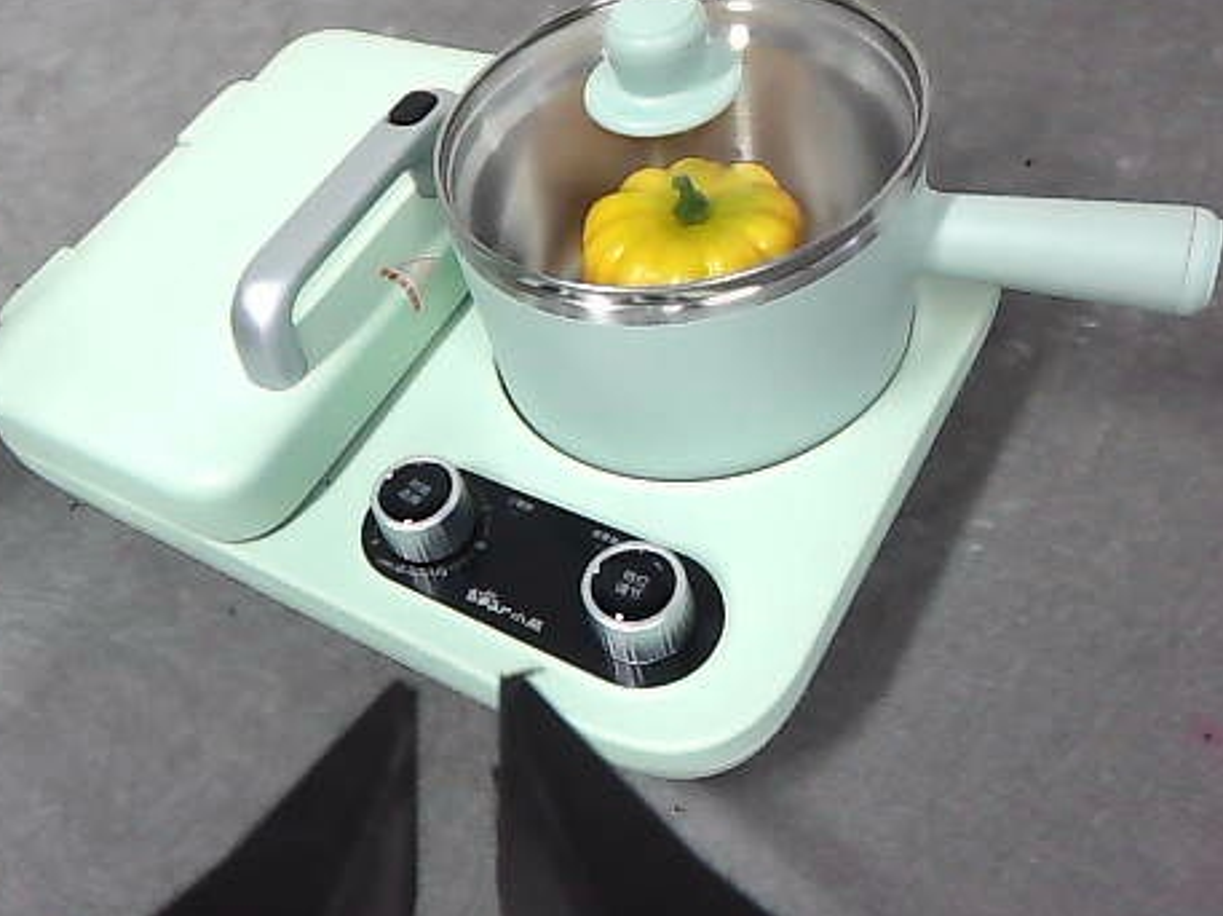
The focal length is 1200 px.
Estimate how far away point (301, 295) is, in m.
0.433
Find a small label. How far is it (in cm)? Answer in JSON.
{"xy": [413, 285], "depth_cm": 46.4}
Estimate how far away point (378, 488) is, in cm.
41.7
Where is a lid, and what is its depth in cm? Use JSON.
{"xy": [678, 129], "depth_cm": 36.8}
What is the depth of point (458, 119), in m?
0.416
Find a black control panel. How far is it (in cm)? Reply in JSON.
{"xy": [544, 577], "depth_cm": 39.8}
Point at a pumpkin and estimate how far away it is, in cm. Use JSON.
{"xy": [689, 220], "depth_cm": 41.5}
